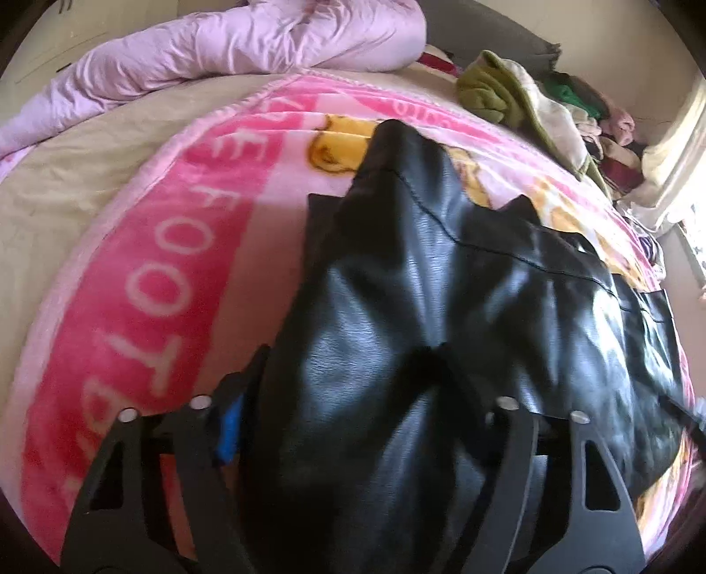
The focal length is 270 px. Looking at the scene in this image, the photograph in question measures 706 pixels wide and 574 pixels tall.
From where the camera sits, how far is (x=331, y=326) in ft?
0.296

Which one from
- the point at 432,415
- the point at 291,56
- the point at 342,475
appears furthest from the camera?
the point at 291,56

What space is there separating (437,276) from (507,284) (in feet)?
0.159

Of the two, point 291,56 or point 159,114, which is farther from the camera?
point 291,56

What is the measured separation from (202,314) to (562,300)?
21.2cm

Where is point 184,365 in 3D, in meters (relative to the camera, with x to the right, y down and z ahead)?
(-0.080, 0.040, 0.106)

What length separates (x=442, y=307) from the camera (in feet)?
0.381

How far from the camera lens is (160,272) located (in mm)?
125

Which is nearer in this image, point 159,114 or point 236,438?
point 236,438

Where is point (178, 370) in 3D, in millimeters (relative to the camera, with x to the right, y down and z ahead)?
(-82, 42, 105)

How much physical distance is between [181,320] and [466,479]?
0.146 metres

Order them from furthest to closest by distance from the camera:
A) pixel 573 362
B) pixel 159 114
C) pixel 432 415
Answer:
pixel 159 114
pixel 573 362
pixel 432 415

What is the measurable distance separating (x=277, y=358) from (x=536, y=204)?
37.3 centimetres

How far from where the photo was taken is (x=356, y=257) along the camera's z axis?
4.01 inches

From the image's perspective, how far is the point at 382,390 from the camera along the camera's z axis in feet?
0.296

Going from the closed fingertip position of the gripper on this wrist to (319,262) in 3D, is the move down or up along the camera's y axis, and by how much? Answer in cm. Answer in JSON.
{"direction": "up", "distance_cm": 4.2}

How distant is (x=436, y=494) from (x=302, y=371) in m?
0.069

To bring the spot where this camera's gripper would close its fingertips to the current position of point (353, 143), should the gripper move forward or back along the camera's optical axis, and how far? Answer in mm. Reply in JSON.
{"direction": "forward", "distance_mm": 106}

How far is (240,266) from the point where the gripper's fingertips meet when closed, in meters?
0.076

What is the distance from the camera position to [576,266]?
0.525 feet

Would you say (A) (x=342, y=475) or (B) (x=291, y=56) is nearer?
(A) (x=342, y=475)

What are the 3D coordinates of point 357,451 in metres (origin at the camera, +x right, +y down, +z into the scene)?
(0.002, 0.055, 0.076)

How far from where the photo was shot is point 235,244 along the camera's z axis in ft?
0.491

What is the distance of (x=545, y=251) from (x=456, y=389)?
0.136m

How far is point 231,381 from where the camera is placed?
8.5 centimetres

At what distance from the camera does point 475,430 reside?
0.226 feet

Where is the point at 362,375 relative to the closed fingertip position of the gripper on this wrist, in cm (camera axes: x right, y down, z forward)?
(0.4, -0.3, -4.2)
